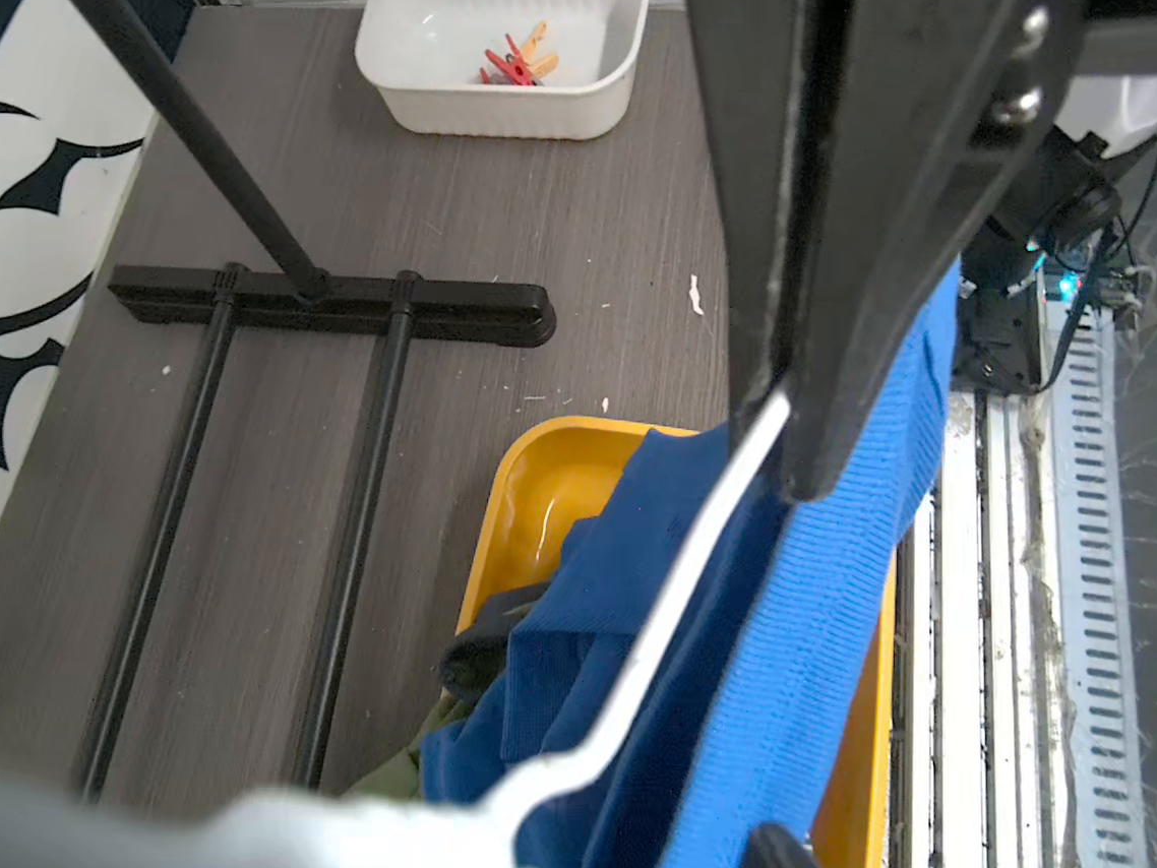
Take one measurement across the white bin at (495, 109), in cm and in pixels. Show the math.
Real span: about 24.9 cm
Edges: (363, 7), (638, 60)
Span in pixels = sqrt((638 - 363)^2 + (60 - 7)^2) = 280 px
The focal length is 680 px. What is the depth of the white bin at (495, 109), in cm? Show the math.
Depth = focal length * real span / span in pixels = 680 * 24.9 / 280 = 60.5 cm
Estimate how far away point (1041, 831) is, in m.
0.40
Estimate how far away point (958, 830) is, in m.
0.41
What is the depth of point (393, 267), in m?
0.59
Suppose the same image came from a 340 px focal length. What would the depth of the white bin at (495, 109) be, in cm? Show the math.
Depth = focal length * real span / span in pixels = 340 * 24.9 / 280 = 30.2 cm
